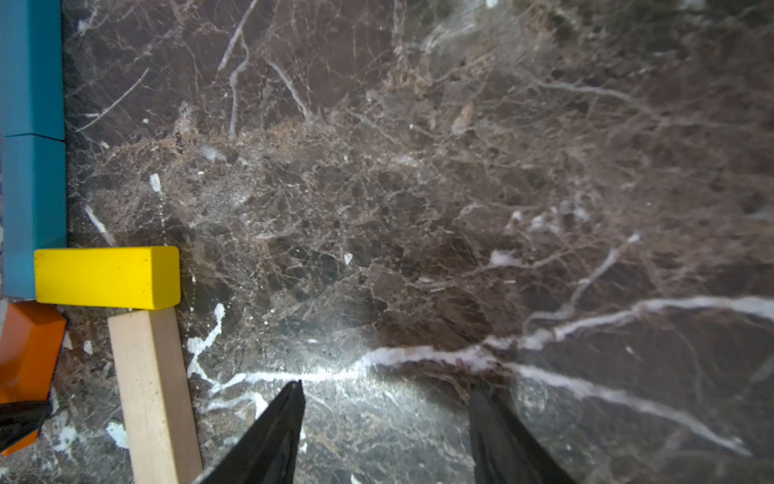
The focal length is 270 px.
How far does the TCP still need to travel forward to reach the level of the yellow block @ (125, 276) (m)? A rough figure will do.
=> The yellow block @ (125, 276) lies ahead of the gripper tips, along the gripper axis, by 0.05 m.
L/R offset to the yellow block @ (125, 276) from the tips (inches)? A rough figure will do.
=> With respect to the gripper tips, the lateral displacement of the yellow block @ (125, 276) is 5 in to the left.
